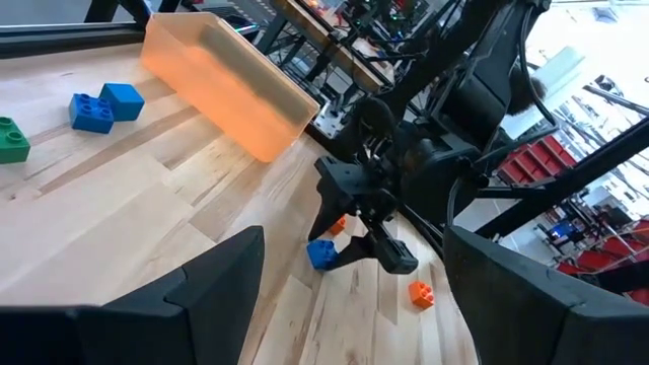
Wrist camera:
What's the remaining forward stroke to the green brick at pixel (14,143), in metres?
Around 0.151 metres
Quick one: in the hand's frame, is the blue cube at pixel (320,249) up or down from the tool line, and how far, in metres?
0.167 metres down
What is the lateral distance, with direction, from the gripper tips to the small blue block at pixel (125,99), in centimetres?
22.6 centimetres to the left
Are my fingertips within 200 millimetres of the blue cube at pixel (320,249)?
No
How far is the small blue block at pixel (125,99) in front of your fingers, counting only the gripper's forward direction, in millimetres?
Around 260 millimetres
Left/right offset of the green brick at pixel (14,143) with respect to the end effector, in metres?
0.253 metres to the left
